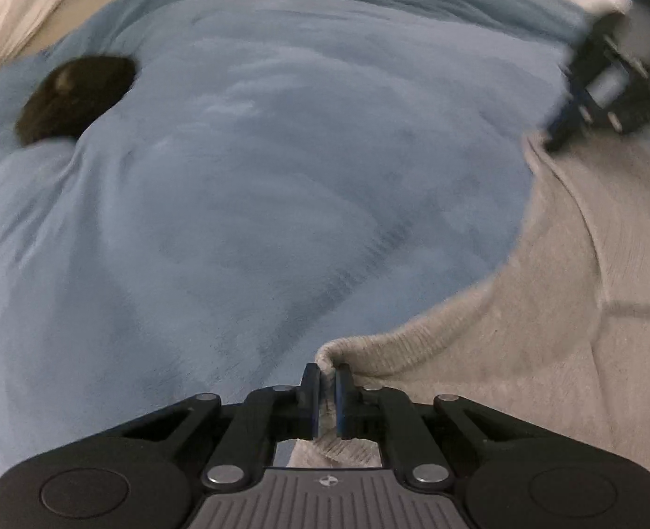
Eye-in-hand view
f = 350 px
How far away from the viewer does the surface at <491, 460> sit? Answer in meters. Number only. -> 0.061
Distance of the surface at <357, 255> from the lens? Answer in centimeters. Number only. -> 19.9
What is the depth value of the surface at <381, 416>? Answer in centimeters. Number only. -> 8.7
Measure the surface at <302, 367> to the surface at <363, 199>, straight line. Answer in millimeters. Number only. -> 114
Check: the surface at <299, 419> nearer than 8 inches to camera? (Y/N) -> Y
